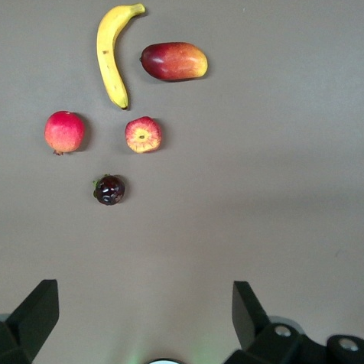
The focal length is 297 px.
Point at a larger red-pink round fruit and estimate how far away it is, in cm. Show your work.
Location: (63, 132)
Opposite edges: (44, 133), (85, 133)
Apparent size = 85 − 44 = 41 px
Real size ≈ 7.4 cm
Depth = focal length × real size ÷ apparent size = 297 × 7.4 ÷ 41 = 53.6 cm
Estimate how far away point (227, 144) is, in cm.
59.9
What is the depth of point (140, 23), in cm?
56.6
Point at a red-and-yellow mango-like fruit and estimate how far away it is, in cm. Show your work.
Location: (174, 60)
Opposite edges: (142, 64), (206, 58)
Apparent size = √((206 − 142)² + (64 − 58)²) = 64 px
Real size ≈ 11.8 cm
Depth = focal length × real size ÷ apparent size = 297 × 11.8 ÷ 64 = 54.8 cm
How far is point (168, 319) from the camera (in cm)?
69.0
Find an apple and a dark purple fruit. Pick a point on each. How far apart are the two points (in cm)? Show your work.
Apple: pixel (144, 134), depth ≈ 54.9 cm
Dark purple fruit: pixel (108, 190), depth ≈ 58.7 cm
Difference in the image plane ≈ 12.5 cm
Depth difference = 58.7 − 54.9 = 3.8 cm
Straight-line distance = √(difference in the image plane² + depth difference²) = √(12.5² + 3.8²) = 13.1 cm
